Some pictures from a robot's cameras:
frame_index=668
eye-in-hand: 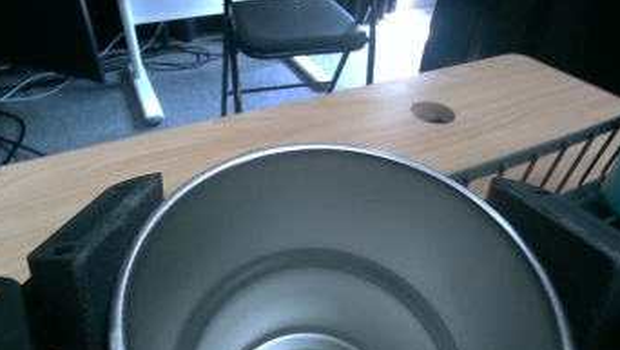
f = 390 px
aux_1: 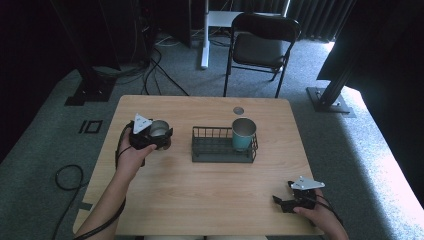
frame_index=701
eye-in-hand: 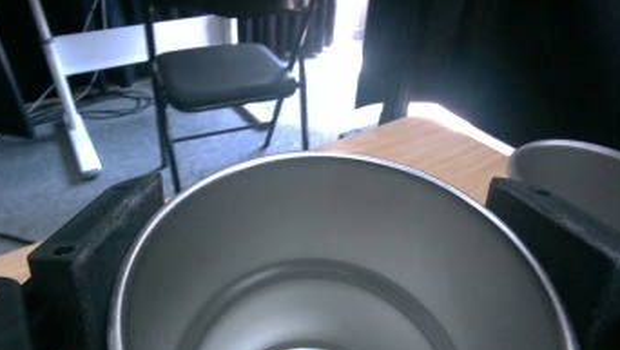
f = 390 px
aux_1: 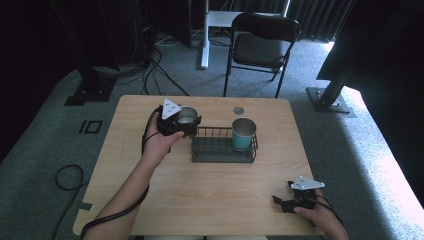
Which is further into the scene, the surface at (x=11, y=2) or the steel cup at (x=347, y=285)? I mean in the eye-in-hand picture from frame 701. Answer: The surface at (x=11, y=2).
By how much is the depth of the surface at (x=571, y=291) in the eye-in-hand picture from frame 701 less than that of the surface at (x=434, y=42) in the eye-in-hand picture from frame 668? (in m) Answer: 1.38 m.
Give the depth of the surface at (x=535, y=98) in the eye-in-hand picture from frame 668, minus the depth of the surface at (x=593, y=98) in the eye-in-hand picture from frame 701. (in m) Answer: -0.70 m.
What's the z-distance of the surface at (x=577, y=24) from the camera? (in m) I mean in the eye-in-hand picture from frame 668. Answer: 1.35 m.
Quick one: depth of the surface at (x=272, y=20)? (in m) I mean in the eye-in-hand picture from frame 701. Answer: 2.11 m.
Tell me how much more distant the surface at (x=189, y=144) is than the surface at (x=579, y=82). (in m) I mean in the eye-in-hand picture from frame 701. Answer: 0.33 m.
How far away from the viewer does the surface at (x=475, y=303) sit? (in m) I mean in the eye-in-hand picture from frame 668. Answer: 0.08 m.
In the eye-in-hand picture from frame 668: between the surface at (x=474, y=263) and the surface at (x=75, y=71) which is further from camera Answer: The surface at (x=75, y=71).
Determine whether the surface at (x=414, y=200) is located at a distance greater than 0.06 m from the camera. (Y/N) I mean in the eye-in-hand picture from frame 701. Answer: Y.
